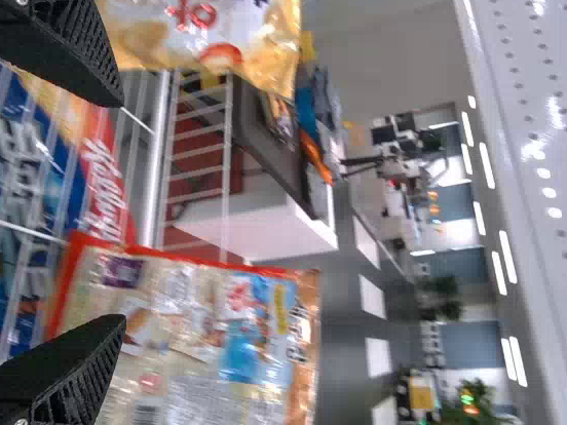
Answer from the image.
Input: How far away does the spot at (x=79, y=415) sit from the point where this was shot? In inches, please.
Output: 4.7
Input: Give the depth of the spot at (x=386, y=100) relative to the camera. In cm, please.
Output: 228.2
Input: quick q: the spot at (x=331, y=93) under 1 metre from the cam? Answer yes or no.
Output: no
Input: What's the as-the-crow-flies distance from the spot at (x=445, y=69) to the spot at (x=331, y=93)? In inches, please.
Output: 28.3
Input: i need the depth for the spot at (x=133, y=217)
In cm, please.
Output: 43.9
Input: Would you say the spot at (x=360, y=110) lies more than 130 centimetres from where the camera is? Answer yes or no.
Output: yes
